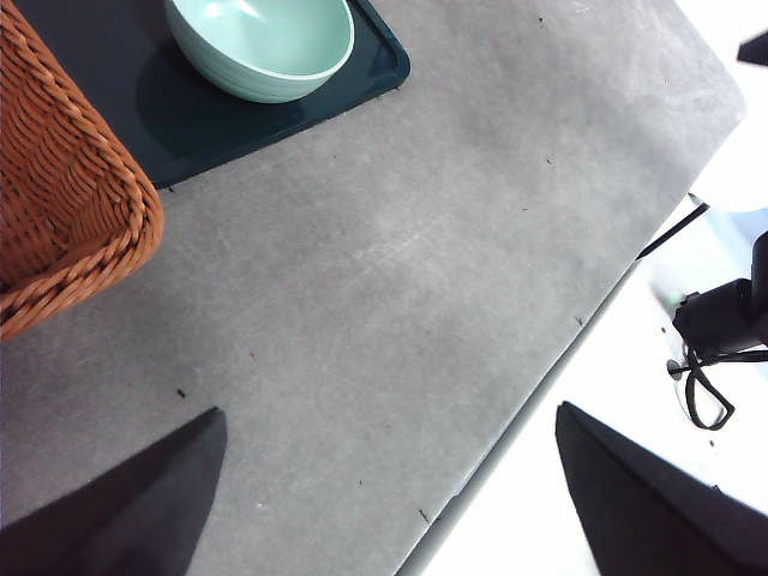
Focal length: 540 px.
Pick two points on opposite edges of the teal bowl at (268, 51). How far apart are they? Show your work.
Real size: about 10.2 cm
Opposite edges: (183, 51), (351, 51)
Apparent size = 351 - 183 = 168 px
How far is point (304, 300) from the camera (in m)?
0.342
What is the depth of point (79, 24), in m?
0.332
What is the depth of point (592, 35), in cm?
65.2
